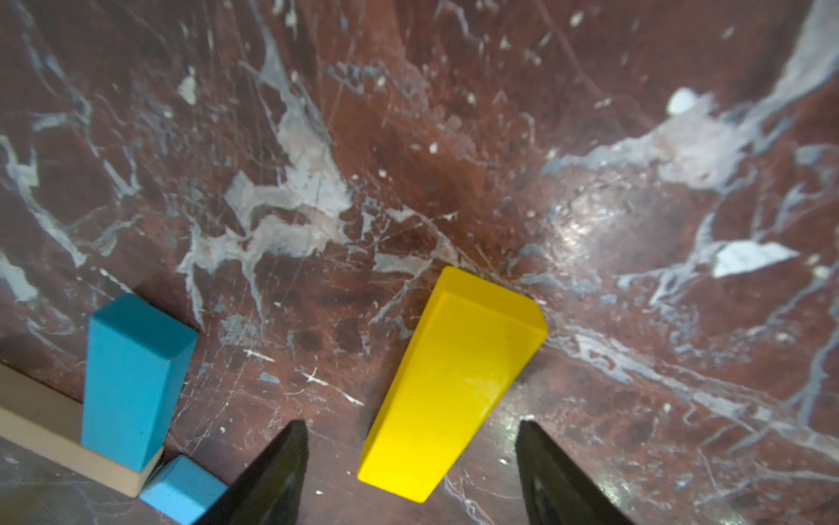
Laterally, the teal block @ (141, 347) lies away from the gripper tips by 95 mm left.
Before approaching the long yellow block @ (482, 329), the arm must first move 18 mm right and 38 mm up.
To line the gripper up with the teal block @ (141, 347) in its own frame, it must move 18 mm up.
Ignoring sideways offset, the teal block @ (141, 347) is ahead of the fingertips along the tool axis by 16 mm.
